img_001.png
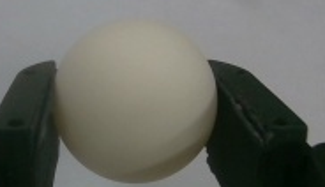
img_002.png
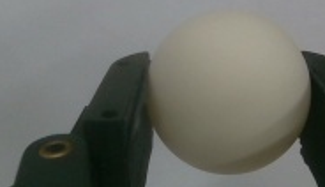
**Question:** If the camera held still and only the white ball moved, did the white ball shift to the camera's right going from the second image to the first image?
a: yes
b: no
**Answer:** b

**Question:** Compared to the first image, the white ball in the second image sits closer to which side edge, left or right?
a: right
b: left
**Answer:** a

